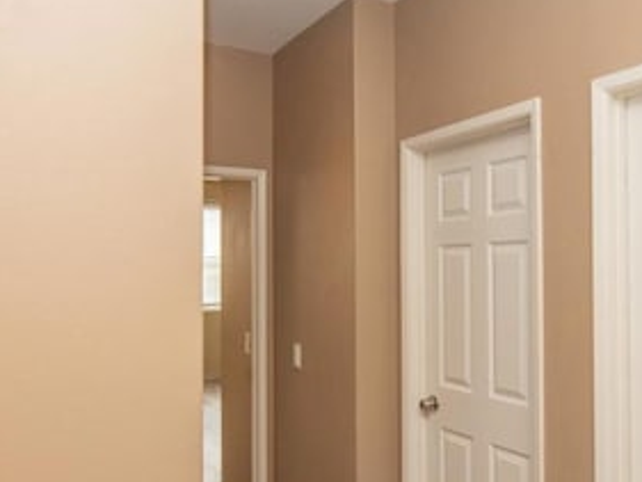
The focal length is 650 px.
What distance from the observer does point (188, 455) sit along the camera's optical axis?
4.28 ft

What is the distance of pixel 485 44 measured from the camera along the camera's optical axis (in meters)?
2.38

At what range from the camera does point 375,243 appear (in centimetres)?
290

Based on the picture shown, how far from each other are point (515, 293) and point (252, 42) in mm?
2050

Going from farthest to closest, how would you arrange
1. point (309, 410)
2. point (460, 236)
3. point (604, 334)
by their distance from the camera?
point (309, 410), point (460, 236), point (604, 334)

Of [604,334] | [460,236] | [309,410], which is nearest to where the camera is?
[604,334]

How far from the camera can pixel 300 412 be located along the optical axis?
3344 millimetres

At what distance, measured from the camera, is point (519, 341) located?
234 cm

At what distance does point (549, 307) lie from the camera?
2.06 m

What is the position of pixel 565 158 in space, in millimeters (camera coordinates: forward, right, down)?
(2014, 796, -265)

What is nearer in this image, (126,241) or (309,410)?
(126,241)

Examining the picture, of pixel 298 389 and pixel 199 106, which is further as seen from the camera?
pixel 298 389

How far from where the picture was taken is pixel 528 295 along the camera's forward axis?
7.54ft

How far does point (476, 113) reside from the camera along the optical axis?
243cm

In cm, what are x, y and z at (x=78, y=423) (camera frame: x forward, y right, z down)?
(124, -44, 34)

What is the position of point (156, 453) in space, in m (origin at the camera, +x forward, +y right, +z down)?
(1.28, -0.31, 0.41)

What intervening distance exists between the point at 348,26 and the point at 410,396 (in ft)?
5.52

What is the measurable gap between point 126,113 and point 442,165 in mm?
1726

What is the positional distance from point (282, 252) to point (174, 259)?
228 centimetres

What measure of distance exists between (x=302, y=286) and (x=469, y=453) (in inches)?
47.6

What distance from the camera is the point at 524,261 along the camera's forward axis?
91.5 inches

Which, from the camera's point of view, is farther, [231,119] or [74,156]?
[231,119]

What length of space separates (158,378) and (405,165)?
1.81m
